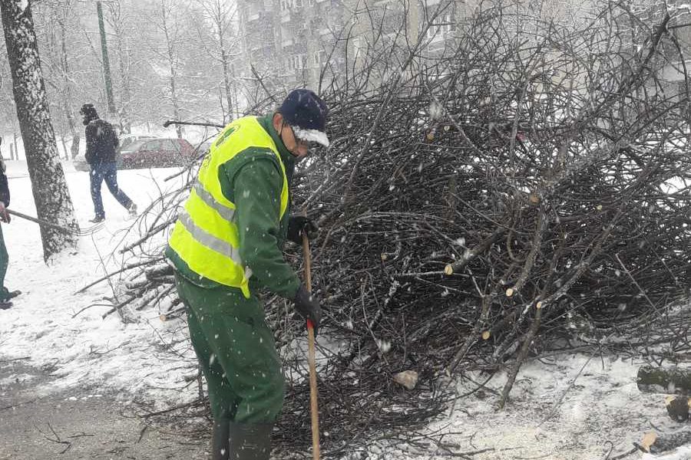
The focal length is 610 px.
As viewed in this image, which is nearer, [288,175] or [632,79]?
[288,175]

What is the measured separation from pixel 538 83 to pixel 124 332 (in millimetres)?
3930

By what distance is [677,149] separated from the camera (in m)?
4.00

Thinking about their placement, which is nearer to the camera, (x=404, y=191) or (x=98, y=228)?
(x=404, y=191)

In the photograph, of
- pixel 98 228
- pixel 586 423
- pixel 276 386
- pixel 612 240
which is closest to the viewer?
pixel 276 386

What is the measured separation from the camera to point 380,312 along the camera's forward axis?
408 centimetres

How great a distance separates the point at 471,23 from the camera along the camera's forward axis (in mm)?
4754

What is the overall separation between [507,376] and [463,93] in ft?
6.52

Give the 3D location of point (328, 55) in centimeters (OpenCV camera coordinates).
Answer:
(-13, -132, 464)

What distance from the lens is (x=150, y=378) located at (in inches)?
173

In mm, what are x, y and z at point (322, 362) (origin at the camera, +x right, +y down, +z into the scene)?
(-158, 896, 4148)

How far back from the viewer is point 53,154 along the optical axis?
294 inches

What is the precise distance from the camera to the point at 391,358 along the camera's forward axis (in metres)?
3.88

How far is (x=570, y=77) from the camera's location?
13.7 ft

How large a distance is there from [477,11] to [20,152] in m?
51.7

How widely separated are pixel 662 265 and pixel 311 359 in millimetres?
2673

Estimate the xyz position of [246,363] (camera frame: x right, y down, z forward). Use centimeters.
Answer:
(-43, 57, 263)

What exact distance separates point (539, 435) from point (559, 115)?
295 cm

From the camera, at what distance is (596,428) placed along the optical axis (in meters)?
3.12

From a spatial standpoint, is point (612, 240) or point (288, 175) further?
point (612, 240)

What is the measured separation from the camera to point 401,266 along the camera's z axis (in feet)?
14.1

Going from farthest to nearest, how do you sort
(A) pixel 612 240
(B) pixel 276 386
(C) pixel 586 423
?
(A) pixel 612 240, (C) pixel 586 423, (B) pixel 276 386

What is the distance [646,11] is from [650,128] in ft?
7.45
